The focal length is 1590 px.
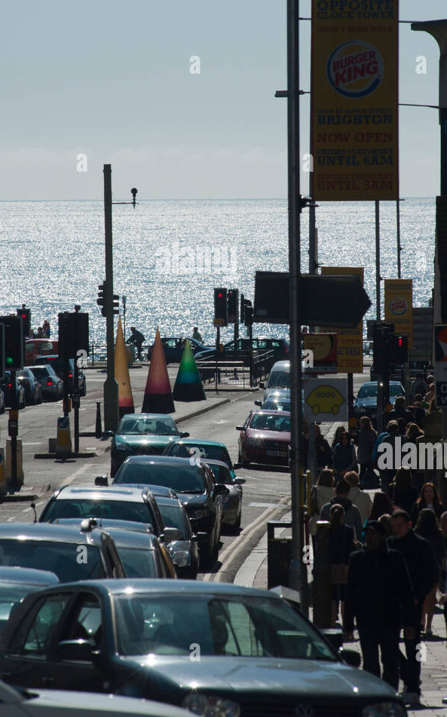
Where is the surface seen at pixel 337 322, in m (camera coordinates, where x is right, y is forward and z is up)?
(1.15, 16.08, 0.36)

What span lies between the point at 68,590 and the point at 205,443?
2123cm

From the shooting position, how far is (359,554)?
1300 cm

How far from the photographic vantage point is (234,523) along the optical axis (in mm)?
28345

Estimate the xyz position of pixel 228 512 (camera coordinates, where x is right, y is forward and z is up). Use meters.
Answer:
(0.09, 28.04, -2.70)

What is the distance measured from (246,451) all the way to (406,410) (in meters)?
5.91

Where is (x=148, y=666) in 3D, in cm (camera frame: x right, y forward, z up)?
(-42, 898, -173)

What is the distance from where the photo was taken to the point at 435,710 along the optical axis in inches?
505

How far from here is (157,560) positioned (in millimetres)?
14747

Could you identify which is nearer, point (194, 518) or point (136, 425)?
point (194, 518)

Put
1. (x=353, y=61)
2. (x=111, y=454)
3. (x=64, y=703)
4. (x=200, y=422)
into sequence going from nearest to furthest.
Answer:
(x=64, y=703)
(x=353, y=61)
(x=111, y=454)
(x=200, y=422)

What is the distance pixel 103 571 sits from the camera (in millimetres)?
12945

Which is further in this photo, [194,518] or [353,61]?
[194,518]

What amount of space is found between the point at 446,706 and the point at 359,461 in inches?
677

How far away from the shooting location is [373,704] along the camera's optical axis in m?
8.98

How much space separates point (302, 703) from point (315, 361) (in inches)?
642

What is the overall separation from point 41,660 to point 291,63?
827 centimetres

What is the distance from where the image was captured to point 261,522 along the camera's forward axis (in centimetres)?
2988

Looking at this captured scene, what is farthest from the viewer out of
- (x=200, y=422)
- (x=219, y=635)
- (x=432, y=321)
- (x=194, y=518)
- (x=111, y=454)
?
(x=200, y=422)

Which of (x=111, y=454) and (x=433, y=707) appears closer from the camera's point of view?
(x=433, y=707)

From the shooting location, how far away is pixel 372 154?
1786 cm

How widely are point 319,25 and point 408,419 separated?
15761mm

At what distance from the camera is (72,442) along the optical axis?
145 ft
